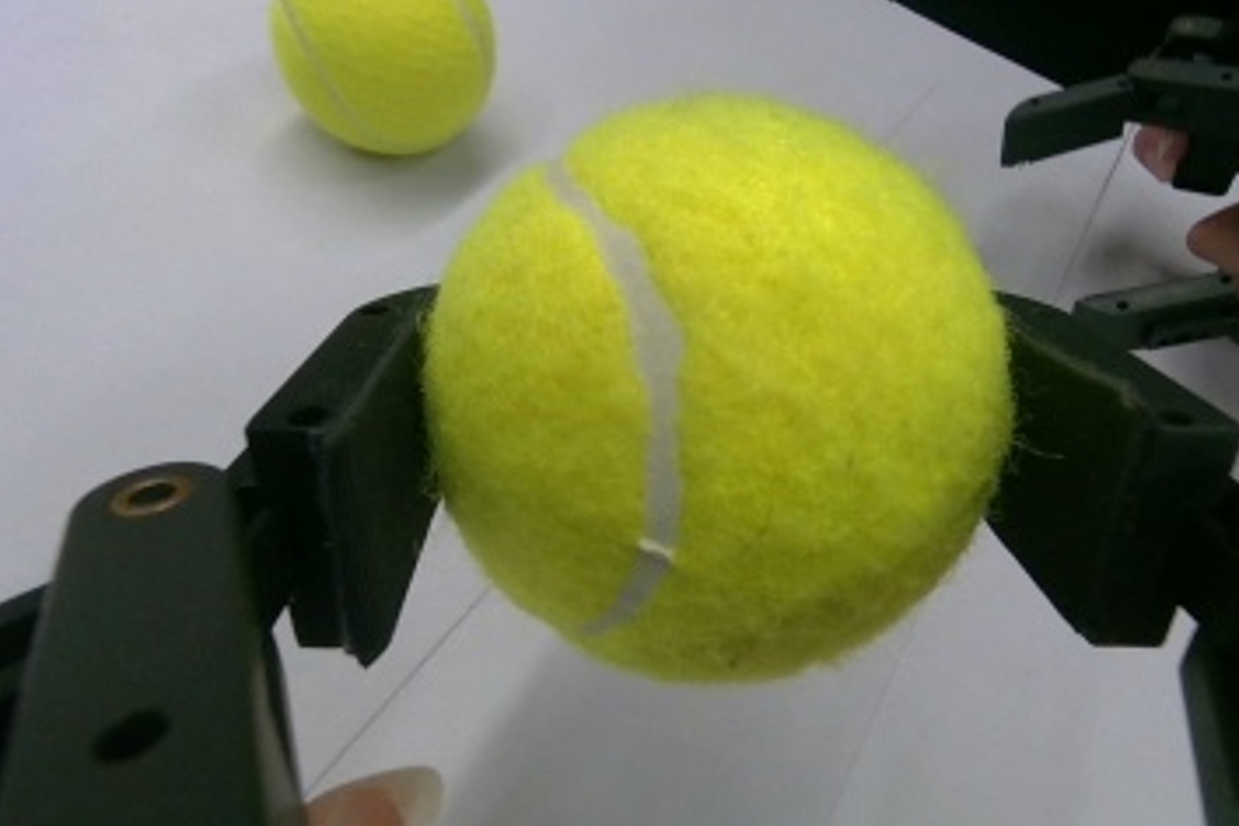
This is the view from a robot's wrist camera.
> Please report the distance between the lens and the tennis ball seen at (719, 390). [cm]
7.4 cm
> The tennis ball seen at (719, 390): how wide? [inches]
2.6 in
